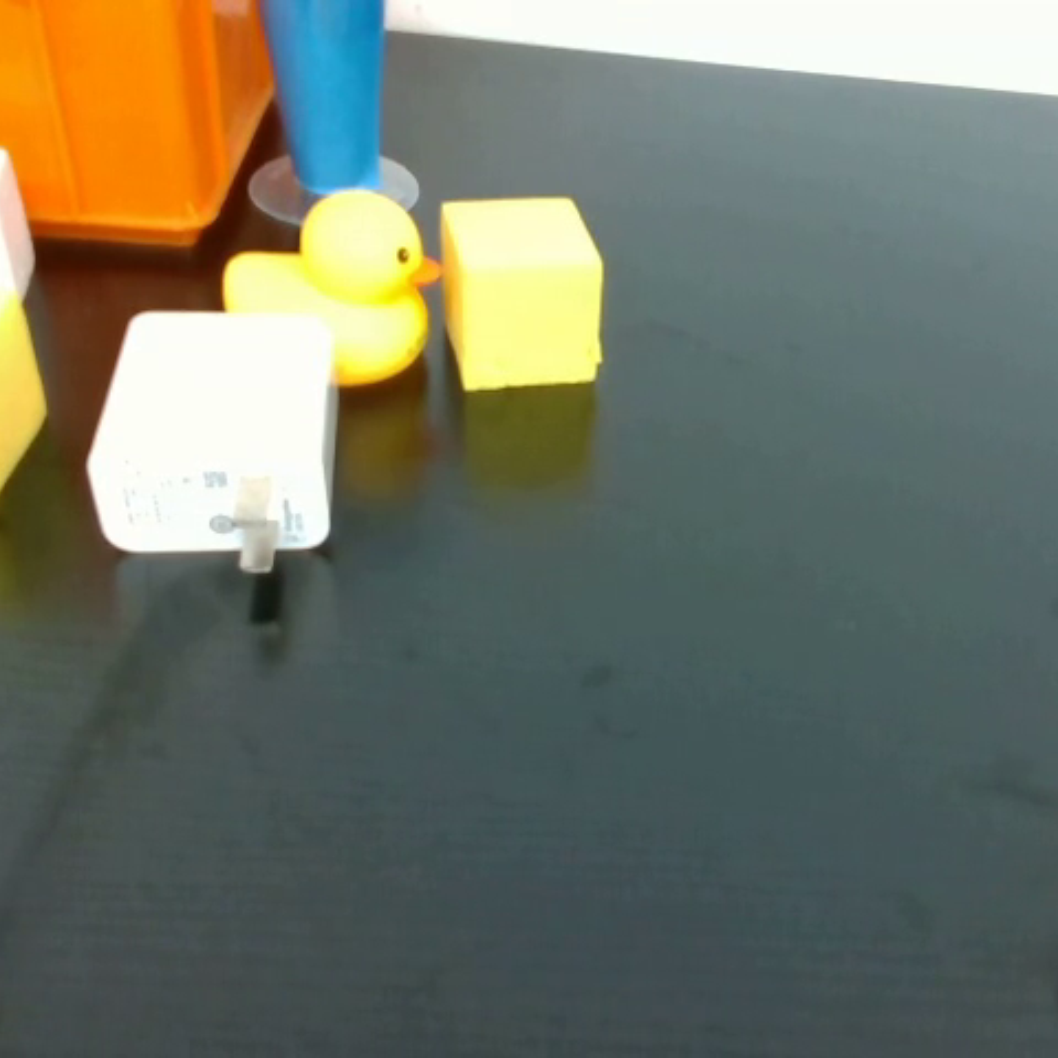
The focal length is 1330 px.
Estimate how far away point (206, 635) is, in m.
0.295
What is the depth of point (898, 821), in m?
0.282
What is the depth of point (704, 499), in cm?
35.1
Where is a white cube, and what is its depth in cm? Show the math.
Location: (219, 406)
Opposite edges: (98, 433), (333, 433)
Size in pixels = 333 − 98 = 235 px
Real size ≈ 5.1 cm
Distance from the camera = focal length × real size / size in pixels = 1330 × 5.1 / 235 = 28.9 cm
